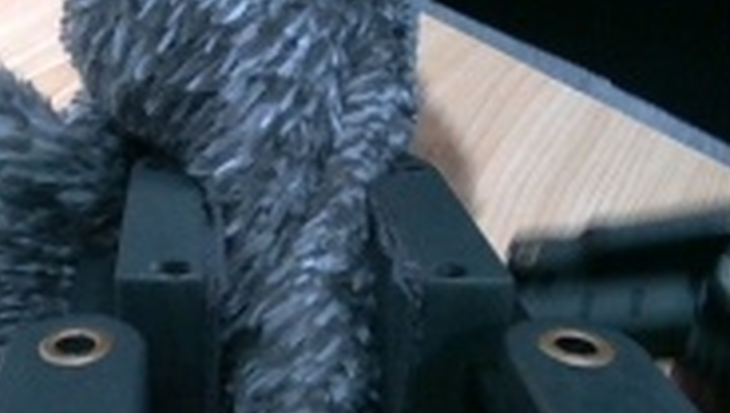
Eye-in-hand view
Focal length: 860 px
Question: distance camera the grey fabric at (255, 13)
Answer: 10.1 cm from the camera.

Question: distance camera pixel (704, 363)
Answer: 19.2 cm from the camera.

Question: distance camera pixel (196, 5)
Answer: 10.0 cm from the camera.

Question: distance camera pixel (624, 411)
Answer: 7.2 cm from the camera.

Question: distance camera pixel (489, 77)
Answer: 44.8 cm from the camera.

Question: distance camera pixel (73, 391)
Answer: 6.7 cm from the camera.

